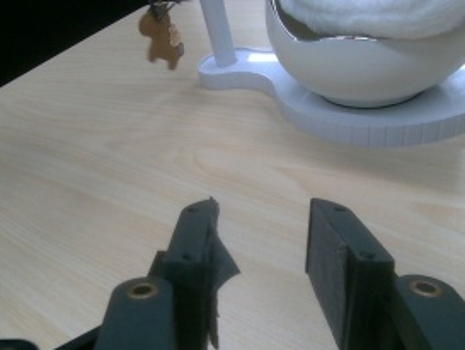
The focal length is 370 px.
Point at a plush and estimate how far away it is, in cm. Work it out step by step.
Position in the image: (382, 19)
Endpoints: (297, 19), (462, 19)
Span in the image = 462 - 297 = 165 px
Physical span ~ 8.3 cm
Depth = focal length * physical span / span in the image = 370 * 8.3 / 165 = 18.6 cm
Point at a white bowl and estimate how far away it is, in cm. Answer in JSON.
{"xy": [367, 72], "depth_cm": 20.0}
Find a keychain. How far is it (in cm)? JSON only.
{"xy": [159, 29], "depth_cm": 31.8}
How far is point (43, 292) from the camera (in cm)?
20.8
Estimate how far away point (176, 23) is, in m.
0.521
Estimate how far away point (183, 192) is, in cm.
24.4
